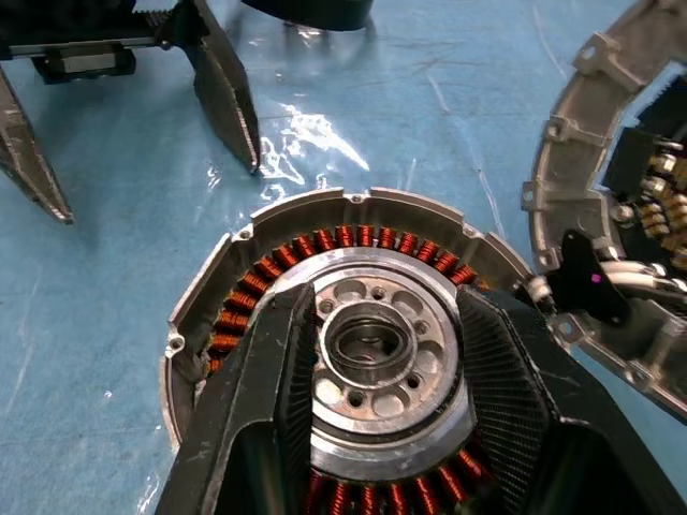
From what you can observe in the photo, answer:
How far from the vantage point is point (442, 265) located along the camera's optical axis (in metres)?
0.117

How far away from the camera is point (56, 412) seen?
11.6 centimetres

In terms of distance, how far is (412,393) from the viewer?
0.095 m

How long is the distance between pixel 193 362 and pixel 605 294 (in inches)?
3.69

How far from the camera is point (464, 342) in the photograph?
0.094m

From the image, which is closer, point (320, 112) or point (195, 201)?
point (195, 201)

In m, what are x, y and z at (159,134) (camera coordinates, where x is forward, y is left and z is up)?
(0.181, 0.077, 0.053)

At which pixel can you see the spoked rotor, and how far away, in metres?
(374, 359), 0.107 metres

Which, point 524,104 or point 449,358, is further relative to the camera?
point 524,104

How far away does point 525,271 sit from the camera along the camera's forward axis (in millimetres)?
109

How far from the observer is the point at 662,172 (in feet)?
0.284

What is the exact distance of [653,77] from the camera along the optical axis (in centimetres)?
8.6

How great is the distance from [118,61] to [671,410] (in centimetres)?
20.4

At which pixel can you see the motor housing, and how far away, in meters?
(243,310), 0.108 meters

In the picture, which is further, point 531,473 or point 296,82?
point 296,82

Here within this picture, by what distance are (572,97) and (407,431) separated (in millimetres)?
86

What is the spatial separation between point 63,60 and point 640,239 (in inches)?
7.49

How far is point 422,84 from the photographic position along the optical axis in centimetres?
21.2

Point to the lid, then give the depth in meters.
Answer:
[633, 216], 0.090 meters

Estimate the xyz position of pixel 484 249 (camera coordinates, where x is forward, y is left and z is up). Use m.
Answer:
(0.117, -0.041, 0.002)
